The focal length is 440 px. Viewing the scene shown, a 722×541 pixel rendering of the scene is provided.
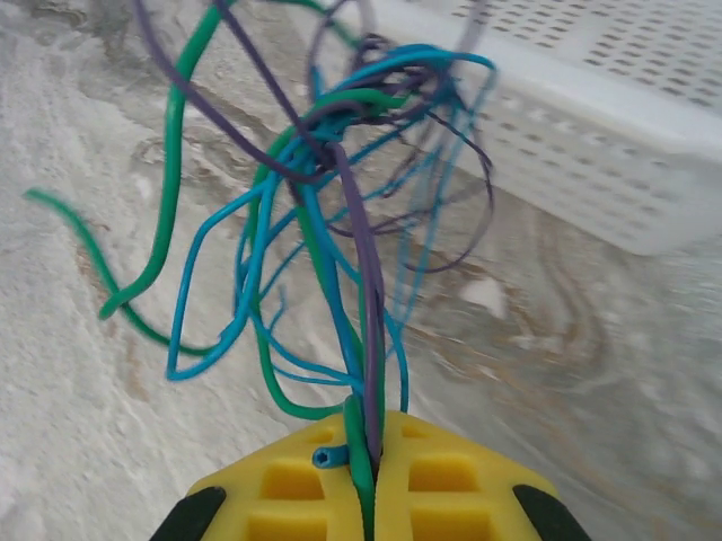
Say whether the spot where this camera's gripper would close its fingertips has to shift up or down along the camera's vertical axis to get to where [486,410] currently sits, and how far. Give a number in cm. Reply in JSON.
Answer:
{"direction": "down", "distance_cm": 2.3}

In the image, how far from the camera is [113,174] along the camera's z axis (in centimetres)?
26.1

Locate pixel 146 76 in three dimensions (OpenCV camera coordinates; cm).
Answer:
(-15.0, -13.5, 30.2)

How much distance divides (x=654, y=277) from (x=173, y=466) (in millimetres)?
232

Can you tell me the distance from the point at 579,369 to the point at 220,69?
0.936 ft

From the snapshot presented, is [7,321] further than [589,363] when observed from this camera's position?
Yes

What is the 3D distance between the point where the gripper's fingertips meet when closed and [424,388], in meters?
0.101

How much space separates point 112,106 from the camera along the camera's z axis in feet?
0.953

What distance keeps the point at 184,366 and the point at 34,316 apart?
8.8cm

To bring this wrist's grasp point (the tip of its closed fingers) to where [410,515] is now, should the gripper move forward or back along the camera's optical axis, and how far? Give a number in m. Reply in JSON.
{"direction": "back", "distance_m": 0.036}

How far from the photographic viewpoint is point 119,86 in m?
0.300

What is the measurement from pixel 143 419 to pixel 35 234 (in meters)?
0.133

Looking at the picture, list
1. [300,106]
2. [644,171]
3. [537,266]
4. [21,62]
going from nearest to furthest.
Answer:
[644,171] < [537,266] < [300,106] < [21,62]

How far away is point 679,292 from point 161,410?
24.1cm

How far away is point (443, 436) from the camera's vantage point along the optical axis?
3.11 inches

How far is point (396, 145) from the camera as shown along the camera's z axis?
255mm

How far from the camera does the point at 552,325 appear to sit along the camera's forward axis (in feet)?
0.653

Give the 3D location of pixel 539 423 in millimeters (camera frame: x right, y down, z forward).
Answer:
(73, 63, 180)

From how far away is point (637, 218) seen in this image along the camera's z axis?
0.176 m

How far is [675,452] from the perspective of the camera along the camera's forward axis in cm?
17.1

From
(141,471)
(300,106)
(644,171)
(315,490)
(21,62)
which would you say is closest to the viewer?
(315,490)

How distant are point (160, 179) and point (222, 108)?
6.3 centimetres

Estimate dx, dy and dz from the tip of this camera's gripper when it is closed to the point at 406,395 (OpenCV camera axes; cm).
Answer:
(1.8, 1.7, 9.2)

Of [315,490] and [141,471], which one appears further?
[141,471]

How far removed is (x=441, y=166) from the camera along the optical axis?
245mm

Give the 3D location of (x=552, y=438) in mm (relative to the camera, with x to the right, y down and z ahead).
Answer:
(77, 68, 177)

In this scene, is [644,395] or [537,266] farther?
[537,266]
